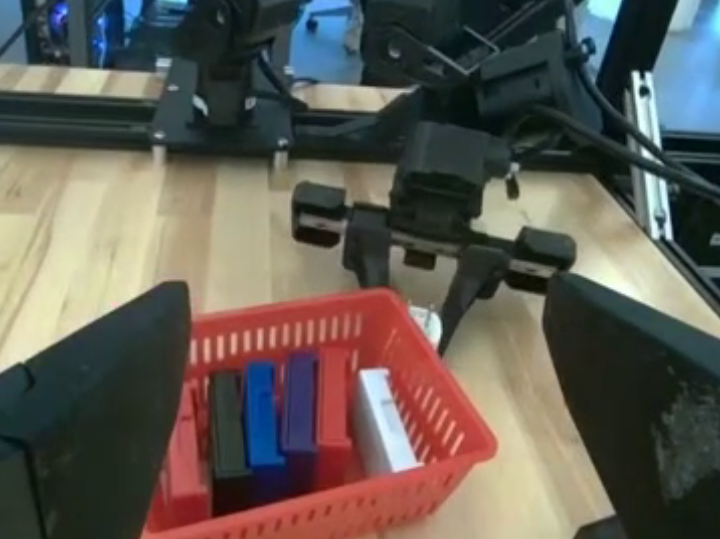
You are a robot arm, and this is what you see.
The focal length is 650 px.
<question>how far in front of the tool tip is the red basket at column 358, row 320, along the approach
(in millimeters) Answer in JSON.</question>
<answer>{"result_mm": 214}</answer>
